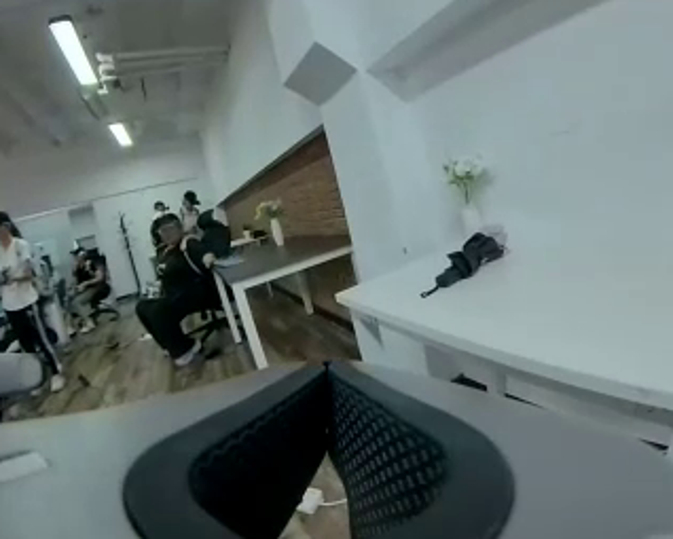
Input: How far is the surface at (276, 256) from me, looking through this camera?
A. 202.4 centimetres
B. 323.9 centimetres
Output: A
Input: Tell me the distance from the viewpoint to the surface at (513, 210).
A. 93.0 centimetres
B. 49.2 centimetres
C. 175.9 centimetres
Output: A
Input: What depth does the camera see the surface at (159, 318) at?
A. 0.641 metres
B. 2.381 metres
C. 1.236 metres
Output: B
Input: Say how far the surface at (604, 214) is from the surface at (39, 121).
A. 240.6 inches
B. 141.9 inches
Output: A
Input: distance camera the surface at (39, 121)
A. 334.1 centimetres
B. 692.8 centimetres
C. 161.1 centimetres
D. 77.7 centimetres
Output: A
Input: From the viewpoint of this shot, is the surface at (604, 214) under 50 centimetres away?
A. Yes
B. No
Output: B
